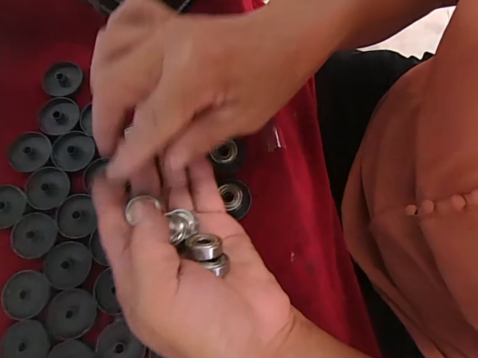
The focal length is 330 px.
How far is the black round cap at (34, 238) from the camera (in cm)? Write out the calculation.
Edge pixels: (10, 234), (57, 234)
Actual size ~ 3.4 cm
Size in pixels = 57 - 10 = 47 px
Distance = focal length * actual size / size in pixels = 330 * 3.4 / 47 = 23.9 cm
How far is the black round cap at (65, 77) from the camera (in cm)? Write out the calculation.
Edge pixels: (43, 79), (83, 79)
Actual size ~ 3.4 cm
Size in pixels = 83 - 43 = 40 px
Distance = focal length * actual size / size in pixels = 330 * 3.4 / 40 = 28.1 cm
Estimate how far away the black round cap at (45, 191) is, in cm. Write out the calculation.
Edge pixels: (25, 188), (70, 188)
Actual size ~ 3.4 cm
Size in pixels = 70 - 25 = 45 px
Distance = focal length * actual size / size in pixels = 330 * 3.4 / 45 = 24.9 cm
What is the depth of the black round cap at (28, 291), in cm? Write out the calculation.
Edge pixels: (25, 270), (25, 319)
Actual size ~ 3.5 cm
Size in pixels = 319 - 270 = 49 px
Distance = focal length * actual size / size in pixels = 330 * 3.5 / 49 = 23.6 cm
